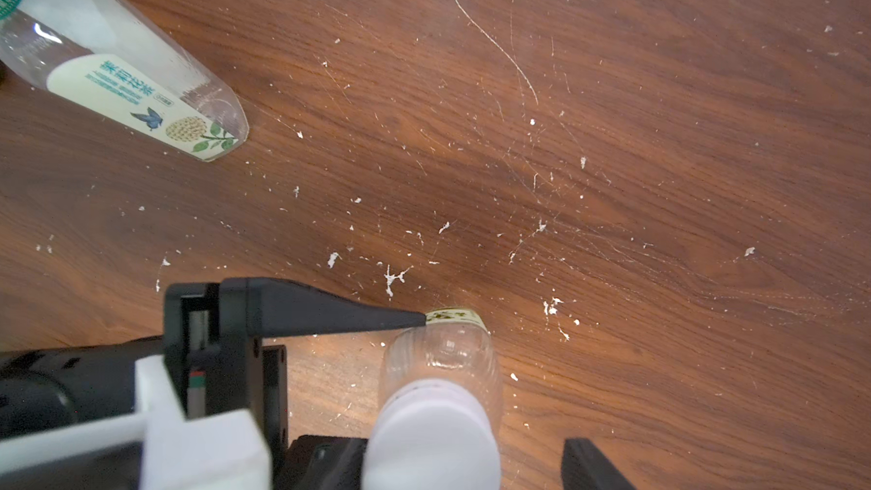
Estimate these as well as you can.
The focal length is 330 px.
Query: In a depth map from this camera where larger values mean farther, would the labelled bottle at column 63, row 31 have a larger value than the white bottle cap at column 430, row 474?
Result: yes
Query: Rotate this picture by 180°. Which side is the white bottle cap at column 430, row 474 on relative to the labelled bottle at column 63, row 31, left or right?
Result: left
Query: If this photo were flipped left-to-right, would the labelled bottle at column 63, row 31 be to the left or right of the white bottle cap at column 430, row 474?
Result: right
